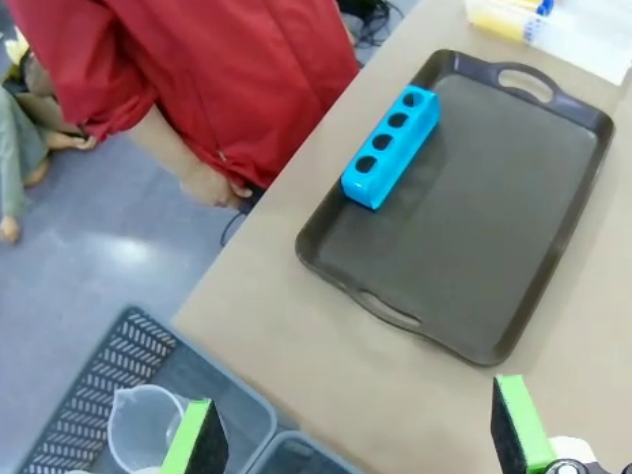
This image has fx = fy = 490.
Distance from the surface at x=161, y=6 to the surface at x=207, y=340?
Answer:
426 millimeters
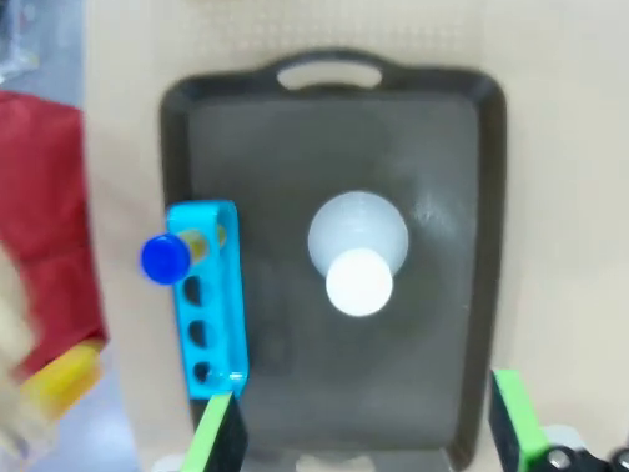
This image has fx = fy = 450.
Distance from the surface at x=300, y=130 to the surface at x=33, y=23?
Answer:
1504 millimeters
